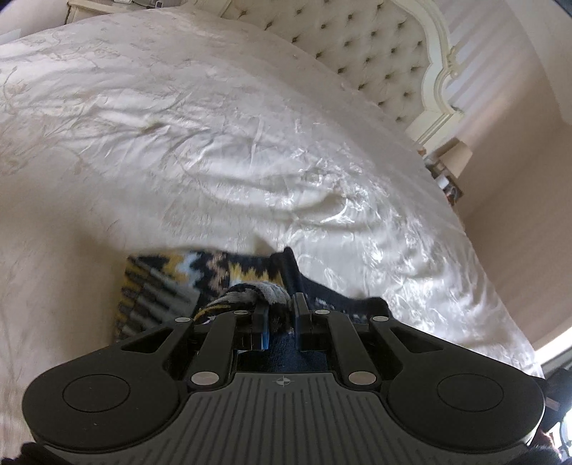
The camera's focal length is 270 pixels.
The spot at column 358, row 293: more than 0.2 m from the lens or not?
Yep.

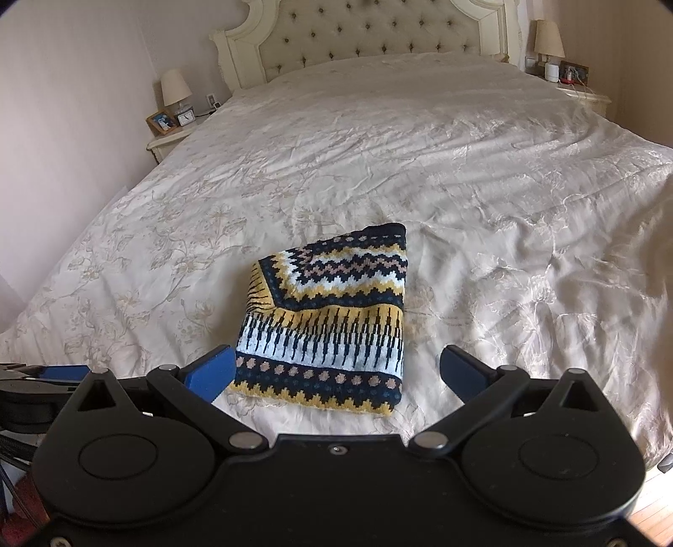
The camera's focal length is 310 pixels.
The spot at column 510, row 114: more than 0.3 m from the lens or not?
Yep.

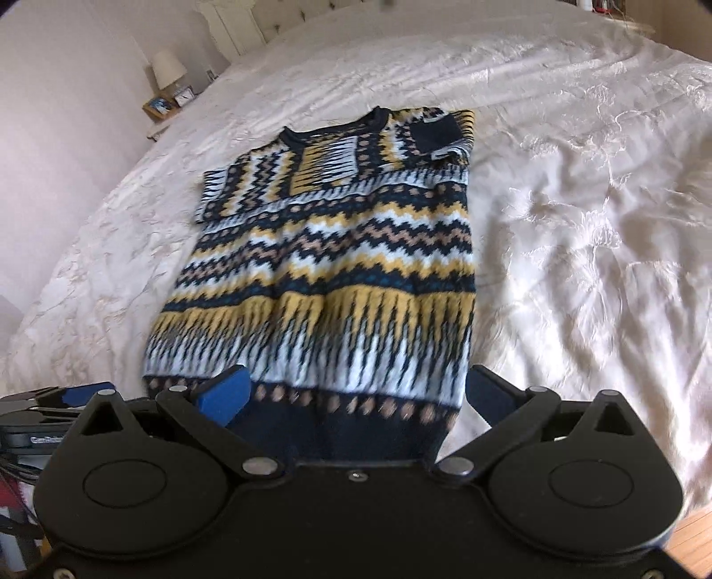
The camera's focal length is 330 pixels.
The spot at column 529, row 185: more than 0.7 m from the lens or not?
Nope.

